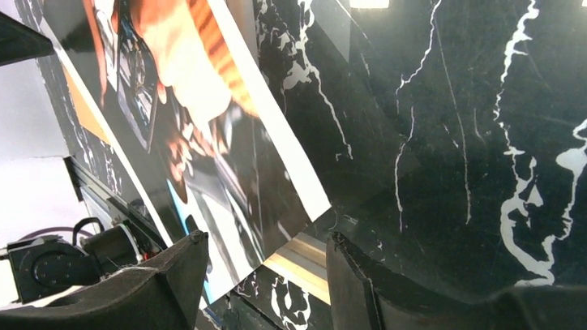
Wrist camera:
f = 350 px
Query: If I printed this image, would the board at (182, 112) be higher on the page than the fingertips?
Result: Yes.
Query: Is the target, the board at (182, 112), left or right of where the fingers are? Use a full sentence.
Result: Relative to the gripper, the board at (182, 112) is on the left.
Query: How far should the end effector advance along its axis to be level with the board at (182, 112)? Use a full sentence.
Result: The board at (182, 112) lies ahead of the gripper tips, along the gripper axis, by 12.0 centimetres.
